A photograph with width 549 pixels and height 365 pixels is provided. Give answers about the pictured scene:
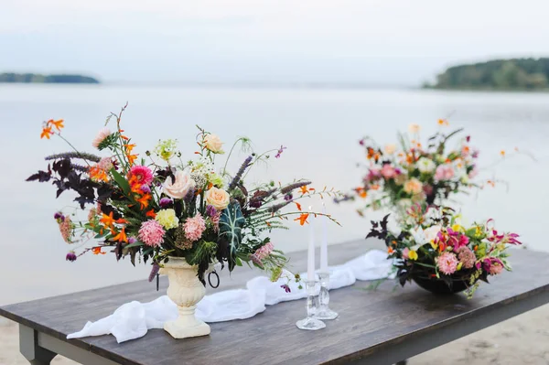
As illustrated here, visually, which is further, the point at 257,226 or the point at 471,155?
the point at 471,155

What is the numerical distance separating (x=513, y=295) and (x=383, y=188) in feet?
4.57

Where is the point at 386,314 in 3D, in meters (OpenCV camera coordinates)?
(0.43, 0.51, 2.98)

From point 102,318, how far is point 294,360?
76cm

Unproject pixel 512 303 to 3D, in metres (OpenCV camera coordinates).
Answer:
(1.02, 0.52, 3.30)

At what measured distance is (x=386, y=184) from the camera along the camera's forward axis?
452 cm

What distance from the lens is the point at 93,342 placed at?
2.52 metres

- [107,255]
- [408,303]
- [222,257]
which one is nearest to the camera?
[222,257]

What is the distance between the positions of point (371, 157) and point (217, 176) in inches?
83.2

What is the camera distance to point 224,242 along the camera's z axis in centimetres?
249

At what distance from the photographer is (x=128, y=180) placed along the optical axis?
2465mm

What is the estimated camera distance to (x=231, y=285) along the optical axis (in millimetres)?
3352

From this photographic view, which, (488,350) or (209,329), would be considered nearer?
(209,329)

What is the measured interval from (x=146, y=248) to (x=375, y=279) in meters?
1.41

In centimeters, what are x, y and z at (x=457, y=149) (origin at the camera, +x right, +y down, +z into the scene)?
(110, -20, 462)

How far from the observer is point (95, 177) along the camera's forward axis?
94.7 inches

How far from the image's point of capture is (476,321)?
3.11 m

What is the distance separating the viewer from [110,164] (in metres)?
2.45

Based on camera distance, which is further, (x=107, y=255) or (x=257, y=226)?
(x=107, y=255)

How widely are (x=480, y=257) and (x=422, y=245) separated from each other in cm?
24

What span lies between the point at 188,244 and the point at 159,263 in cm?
13

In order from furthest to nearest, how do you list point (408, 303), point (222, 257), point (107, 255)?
point (107, 255)
point (408, 303)
point (222, 257)

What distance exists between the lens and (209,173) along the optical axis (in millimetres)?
2562
